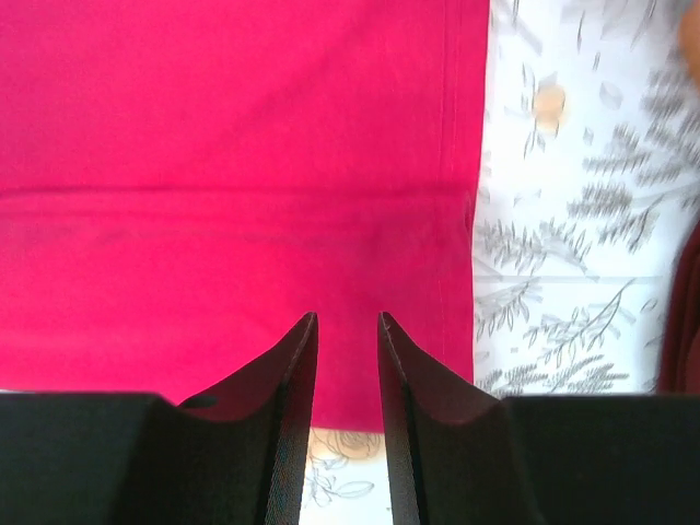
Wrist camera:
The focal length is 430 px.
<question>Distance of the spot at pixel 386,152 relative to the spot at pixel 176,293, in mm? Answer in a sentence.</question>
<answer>A string stretched from the spot at pixel 176,293 to the spot at pixel 386,152 would measure 126 mm.</answer>
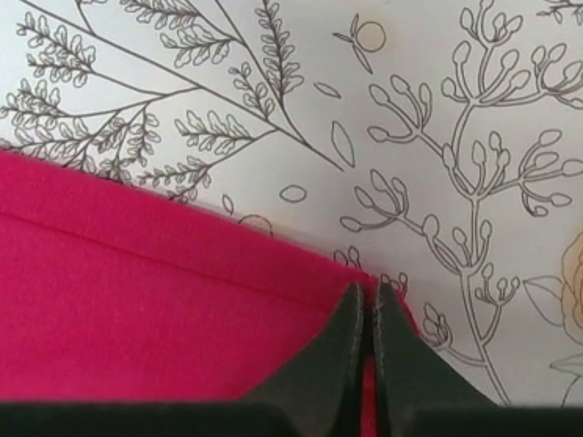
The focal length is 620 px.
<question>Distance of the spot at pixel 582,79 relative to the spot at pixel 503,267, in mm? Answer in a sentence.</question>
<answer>A string stretched from the spot at pixel 503,267 to the spot at pixel 582,79 would measure 49 mm.</answer>
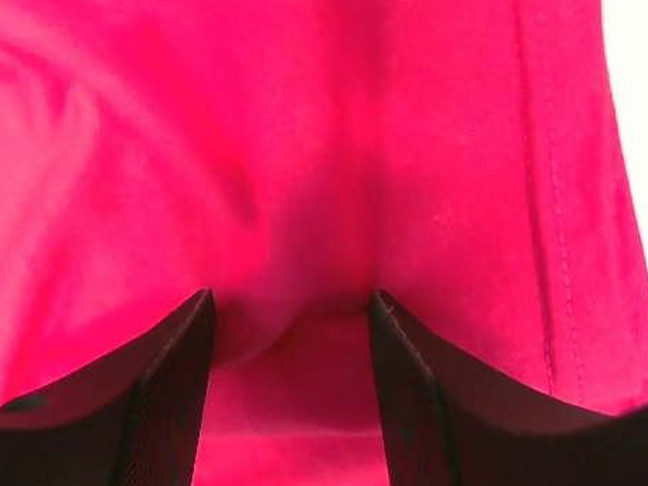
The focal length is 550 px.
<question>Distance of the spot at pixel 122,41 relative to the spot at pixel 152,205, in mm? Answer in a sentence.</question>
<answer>A string stretched from the spot at pixel 152,205 to the spot at pixel 122,41 would measure 42 mm.</answer>
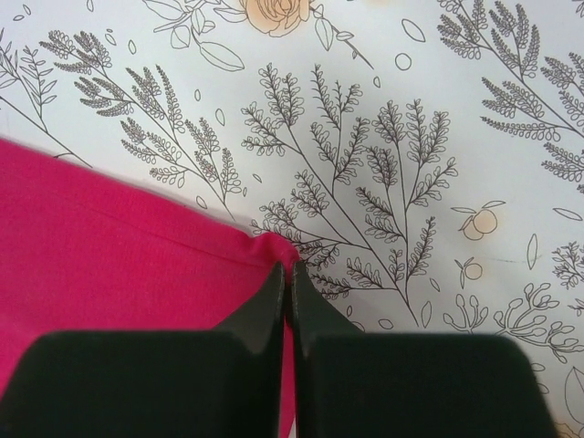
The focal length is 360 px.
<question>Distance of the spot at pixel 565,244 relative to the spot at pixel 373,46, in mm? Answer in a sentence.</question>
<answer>A string stretched from the spot at pixel 373,46 to the spot at pixel 565,244 would measure 106 mm.</answer>
